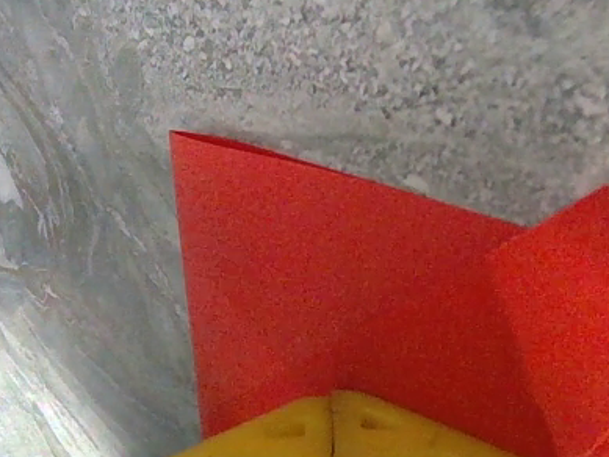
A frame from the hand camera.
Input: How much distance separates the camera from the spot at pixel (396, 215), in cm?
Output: 7.6 cm
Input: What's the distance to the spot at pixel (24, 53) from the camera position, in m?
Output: 0.153 m
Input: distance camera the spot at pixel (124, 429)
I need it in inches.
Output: 6.9 in
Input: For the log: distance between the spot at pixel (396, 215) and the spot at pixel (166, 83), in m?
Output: 0.054 m
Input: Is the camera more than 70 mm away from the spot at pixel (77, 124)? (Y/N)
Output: Y
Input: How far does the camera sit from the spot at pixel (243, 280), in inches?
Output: 4.1 in
